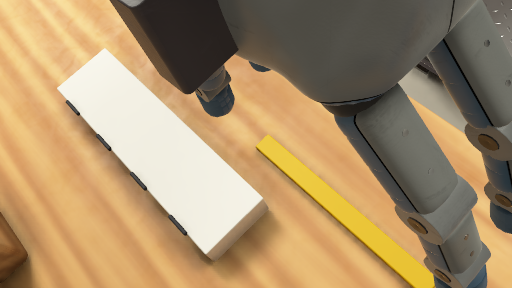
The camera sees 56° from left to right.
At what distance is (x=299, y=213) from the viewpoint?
0.563 m

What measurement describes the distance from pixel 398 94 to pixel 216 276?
463 mm

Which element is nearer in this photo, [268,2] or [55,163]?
[268,2]

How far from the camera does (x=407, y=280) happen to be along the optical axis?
0.497 m

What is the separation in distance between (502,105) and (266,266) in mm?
433

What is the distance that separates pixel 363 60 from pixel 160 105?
1.777 feet

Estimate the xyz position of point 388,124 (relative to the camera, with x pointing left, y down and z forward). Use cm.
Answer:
(-3.5, -0.5, 12.5)

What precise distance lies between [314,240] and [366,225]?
6.1cm

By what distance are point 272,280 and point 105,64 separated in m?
0.380

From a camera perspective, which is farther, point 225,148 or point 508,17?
point 508,17

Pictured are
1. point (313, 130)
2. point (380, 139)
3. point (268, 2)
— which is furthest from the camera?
point (313, 130)

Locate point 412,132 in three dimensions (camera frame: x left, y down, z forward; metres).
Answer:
(-0.042, -0.003, 0.129)

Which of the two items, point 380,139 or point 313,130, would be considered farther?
point 313,130

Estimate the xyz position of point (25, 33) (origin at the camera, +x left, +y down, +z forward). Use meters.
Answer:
(0.384, -0.184, 0.794)

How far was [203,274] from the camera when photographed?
1.818 feet

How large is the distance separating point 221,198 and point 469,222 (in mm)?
418

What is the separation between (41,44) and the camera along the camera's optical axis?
30.51 inches

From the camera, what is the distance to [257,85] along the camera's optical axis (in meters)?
0.654

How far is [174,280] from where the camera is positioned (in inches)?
21.97

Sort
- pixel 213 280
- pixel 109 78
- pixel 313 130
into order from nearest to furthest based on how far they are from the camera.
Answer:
pixel 213 280
pixel 313 130
pixel 109 78

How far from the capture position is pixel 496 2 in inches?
47.65

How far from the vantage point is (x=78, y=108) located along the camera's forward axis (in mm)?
651

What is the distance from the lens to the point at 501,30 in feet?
3.846
